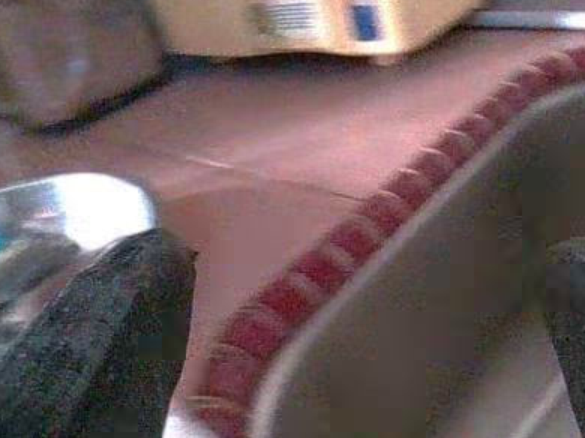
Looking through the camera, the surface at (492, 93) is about 30.1 centimetres away.
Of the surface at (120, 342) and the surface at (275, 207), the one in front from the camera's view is the surface at (120, 342).
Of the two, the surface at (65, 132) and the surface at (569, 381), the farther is the surface at (65, 132).
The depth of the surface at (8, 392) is 6.2 centimetres.
